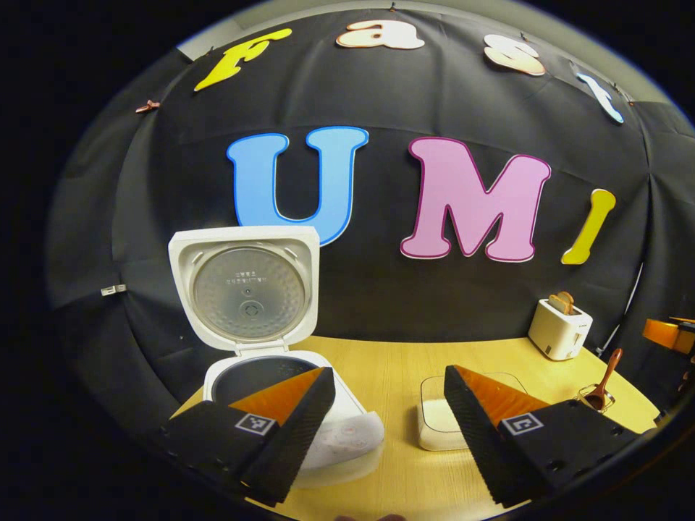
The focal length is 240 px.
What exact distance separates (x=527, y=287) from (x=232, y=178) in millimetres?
850

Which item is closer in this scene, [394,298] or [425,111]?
[425,111]

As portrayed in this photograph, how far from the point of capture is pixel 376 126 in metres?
0.413

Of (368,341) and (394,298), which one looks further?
(368,341)

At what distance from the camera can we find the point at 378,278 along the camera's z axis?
55.8 cm

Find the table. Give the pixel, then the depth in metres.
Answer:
[390, 369], 0.552 metres

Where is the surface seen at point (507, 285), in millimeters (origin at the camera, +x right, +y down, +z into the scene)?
(428, 76, 517)

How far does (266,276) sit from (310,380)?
0.266 metres

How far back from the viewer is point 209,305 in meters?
0.335

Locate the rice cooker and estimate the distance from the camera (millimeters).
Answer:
[250, 373], 358 millimeters

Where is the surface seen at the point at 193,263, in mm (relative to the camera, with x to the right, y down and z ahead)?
(-237, 3, 299)

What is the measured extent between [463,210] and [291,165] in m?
0.395

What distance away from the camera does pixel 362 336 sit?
67.5 cm

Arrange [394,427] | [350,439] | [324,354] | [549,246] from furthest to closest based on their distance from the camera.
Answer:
[324,354] → [549,246] → [394,427] → [350,439]

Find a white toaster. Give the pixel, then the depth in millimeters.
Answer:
(560, 329), 416 millimeters

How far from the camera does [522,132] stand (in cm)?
35.0

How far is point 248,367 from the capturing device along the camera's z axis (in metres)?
0.357

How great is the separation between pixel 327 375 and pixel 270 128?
0.554m

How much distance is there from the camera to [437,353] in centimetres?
60.4

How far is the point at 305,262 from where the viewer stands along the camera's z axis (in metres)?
0.378
